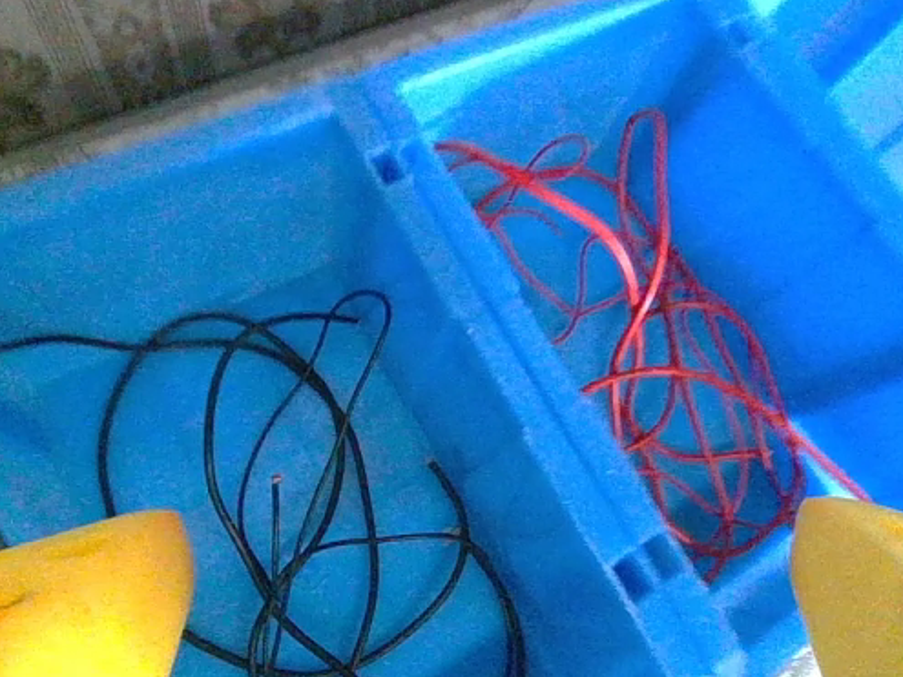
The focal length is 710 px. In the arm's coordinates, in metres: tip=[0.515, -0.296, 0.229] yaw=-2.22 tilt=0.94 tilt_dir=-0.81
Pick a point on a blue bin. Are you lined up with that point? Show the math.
Blue bin: pixel (301, 197)
Spot straight below the gripper: (380, 604)
Gap right in the image: about -0.040 m
Gap up in the image: about 0.128 m
Image right, in the arm's axes = (cos(yaw), sin(yaw)) = (cos(-2.22), sin(-2.22)) = (-0.605, -0.797)
Image up, in the arm's axes = (-sin(yaw), cos(yaw)) = (0.797, -0.605)
Move = gap right * image right + gap up * image up = -0.040 * (-0.605, -0.797) + 0.128 * (0.797, -0.605) = (0.126, -0.046) m
New position = tip + move = (0.515, -0.296) + (0.126, -0.046) = (0.641, -0.342) m
Distance to move = sqrt(0.126^2 + (-0.046)^2) = 0.134 m
Lined up (within 0.02 m)? 0.134 >= 0.02, so no
